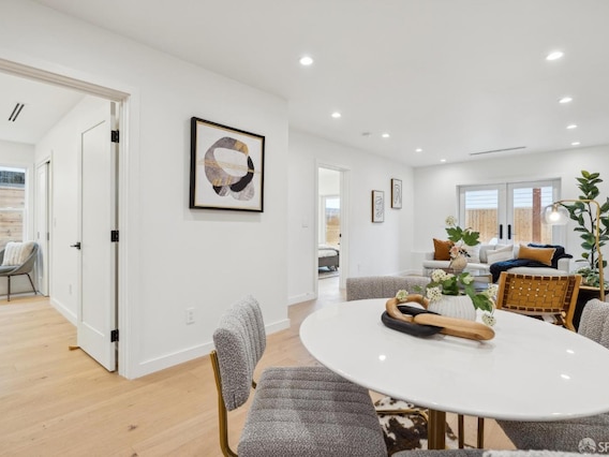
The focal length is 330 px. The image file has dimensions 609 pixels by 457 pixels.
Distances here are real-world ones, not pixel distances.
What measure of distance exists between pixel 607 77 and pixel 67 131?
5.47 m

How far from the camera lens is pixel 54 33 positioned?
2048 millimetres

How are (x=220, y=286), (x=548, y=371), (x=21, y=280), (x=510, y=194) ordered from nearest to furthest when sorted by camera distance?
(x=548, y=371), (x=220, y=286), (x=21, y=280), (x=510, y=194)

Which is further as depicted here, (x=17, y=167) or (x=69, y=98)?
(x=17, y=167)

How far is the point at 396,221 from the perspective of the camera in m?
7.00

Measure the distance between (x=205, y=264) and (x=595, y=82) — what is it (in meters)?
3.83

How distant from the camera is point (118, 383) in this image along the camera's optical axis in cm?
234

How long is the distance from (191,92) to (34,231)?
14.6 ft

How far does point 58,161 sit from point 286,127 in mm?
2961

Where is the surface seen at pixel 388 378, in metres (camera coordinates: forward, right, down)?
(0.90, 0.23, 0.40)

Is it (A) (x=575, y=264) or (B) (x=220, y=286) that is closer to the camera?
(B) (x=220, y=286)

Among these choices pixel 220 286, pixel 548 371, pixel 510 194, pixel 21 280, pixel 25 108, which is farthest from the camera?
pixel 510 194

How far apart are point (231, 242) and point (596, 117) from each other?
4.53 m

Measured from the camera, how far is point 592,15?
6.71 ft

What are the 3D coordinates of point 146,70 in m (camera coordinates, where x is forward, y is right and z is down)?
(2.46, -1.15, -1.16)

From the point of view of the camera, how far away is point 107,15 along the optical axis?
2098mm

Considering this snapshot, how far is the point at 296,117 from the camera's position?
411 centimetres

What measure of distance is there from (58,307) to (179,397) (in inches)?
122

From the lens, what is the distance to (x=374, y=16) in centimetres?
207

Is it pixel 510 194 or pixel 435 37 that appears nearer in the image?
pixel 435 37

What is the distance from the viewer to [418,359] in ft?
3.32

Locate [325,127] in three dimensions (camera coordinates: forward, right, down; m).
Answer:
(4.51, 0.28, -1.37)

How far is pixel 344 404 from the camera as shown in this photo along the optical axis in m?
1.20
